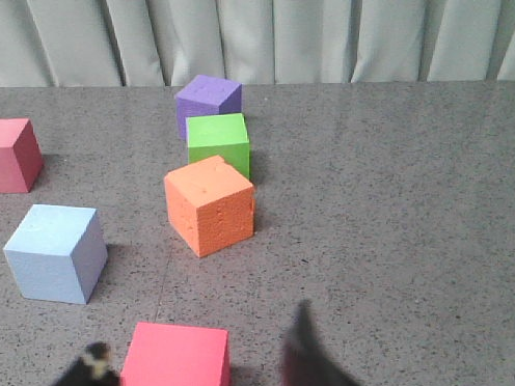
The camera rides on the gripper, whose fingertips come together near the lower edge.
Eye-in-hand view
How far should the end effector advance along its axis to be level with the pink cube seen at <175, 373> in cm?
16.6 centimeters
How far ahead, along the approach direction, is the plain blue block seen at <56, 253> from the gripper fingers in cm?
27.6 centimeters
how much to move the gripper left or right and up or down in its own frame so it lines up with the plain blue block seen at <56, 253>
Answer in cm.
10.9 centimeters left, 8.4 centimeters down
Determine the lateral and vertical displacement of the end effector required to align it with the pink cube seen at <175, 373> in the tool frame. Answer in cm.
1.1 centimeters left, 11.7 centimeters down
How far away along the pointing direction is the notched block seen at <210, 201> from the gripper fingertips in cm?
32.2 centimeters
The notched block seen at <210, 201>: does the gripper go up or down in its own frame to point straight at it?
down
